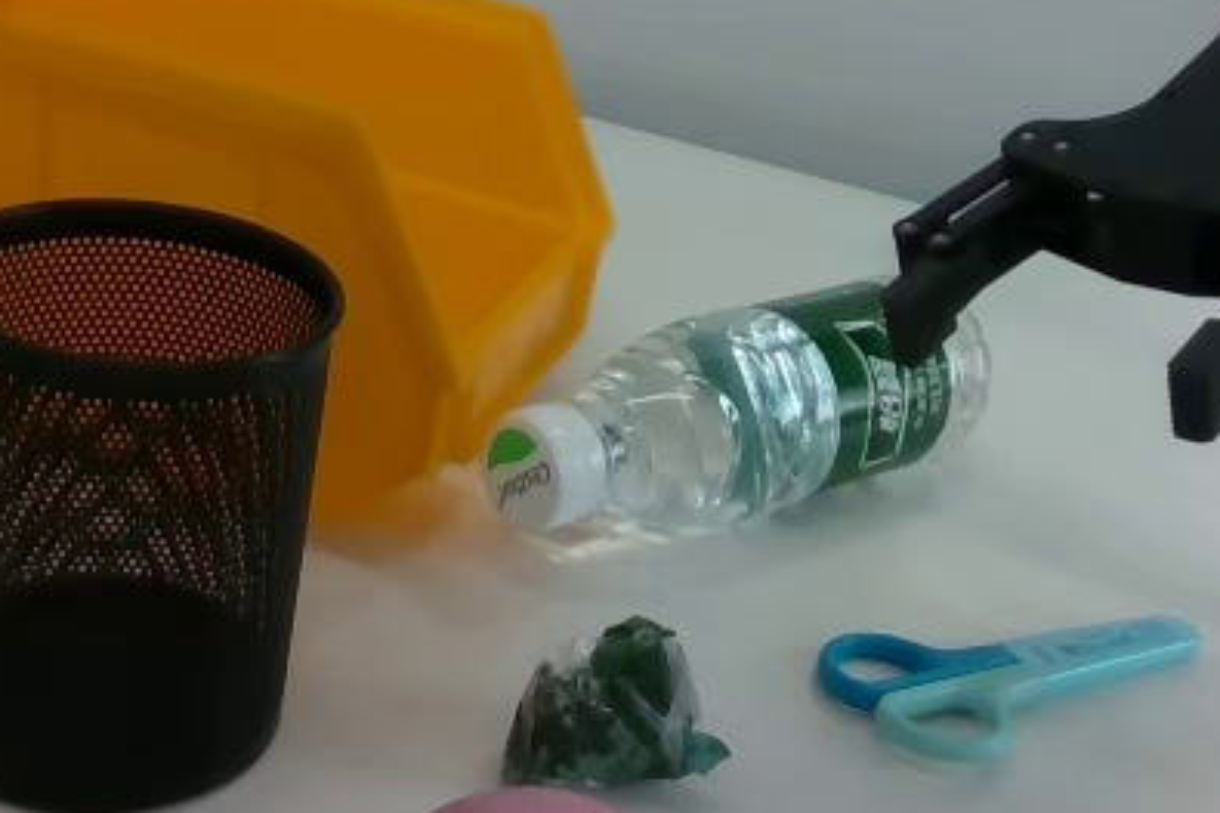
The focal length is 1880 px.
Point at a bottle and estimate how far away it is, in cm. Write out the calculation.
Location: (742, 415)
Endpoints: (715, 315), (761, 517)
Size in pixels = sqrt((761 - 715)^2 + (517 - 315)^2) = 207 px
Actual size ≈ 5.8 cm
Distance = focal length * actual size / size in pixels = 1880 * 5.8 / 207 = 52.7 cm
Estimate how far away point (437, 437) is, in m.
0.47
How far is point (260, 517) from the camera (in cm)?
37.7
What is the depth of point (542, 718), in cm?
40.8
